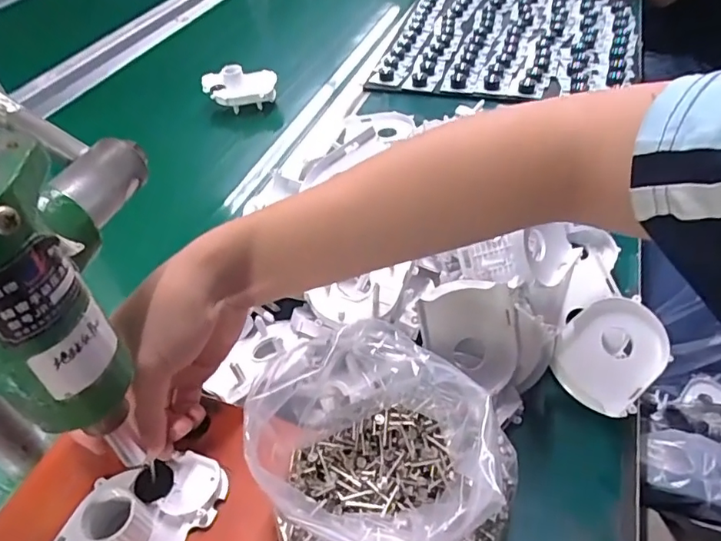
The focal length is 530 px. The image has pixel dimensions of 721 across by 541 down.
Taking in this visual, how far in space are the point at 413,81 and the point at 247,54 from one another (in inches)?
33.78

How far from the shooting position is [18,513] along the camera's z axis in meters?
0.283

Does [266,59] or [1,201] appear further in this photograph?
[266,59]

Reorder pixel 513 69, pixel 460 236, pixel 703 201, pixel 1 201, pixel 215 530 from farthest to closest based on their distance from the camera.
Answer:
pixel 513 69
pixel 460 236
pixel 215 530
pixel 703 201
pixel 1 201

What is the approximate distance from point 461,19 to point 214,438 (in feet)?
2.597

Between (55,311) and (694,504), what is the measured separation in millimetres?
544

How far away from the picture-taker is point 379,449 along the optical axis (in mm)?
277

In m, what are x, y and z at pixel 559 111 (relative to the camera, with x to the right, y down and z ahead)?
(0.109, -0.088, 0.292)

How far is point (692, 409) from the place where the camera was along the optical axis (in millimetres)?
689

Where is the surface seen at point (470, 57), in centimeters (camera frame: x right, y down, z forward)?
(15.4, -29.7, 74.0)

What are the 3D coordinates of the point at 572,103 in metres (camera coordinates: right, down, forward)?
(0.118, -0.093, 0.295)

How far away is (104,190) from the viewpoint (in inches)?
8.99

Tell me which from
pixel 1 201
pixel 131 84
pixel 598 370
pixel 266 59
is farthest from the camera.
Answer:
pixel 266 59

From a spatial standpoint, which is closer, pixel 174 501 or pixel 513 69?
pixel 174 501

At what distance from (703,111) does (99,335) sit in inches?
10.69

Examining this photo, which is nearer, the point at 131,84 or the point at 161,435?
the point at 161,435

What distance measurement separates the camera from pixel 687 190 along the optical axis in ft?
0.786

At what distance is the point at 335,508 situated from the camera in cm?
25.6

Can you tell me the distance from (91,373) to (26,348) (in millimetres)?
28

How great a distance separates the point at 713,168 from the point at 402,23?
71.2cm

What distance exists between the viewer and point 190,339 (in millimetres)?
272

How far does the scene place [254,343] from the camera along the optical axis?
39.6cm

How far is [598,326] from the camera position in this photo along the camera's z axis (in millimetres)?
395
